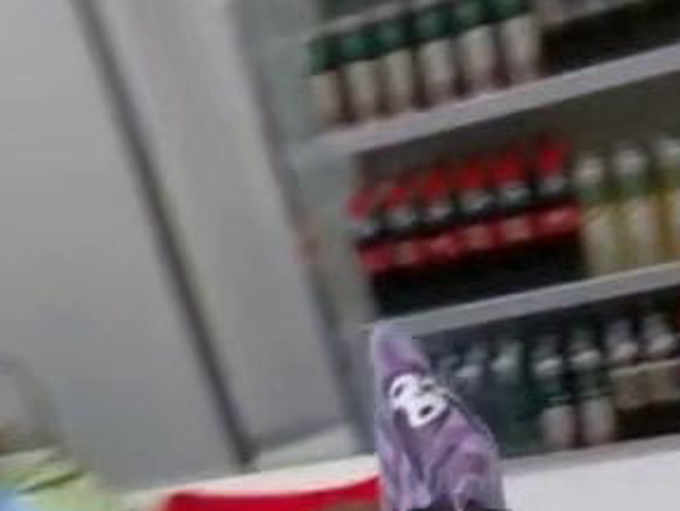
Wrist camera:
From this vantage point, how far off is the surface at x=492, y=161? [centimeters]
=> 150.1 centimeters
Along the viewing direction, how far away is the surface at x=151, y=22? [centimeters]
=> 209.8 centimeters
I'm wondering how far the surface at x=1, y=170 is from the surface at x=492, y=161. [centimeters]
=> 149.3 centimeters
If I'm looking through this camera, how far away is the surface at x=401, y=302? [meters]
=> 1.489 meters
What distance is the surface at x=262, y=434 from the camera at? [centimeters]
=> 235.2 centimeters
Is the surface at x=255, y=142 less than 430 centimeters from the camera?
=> yes
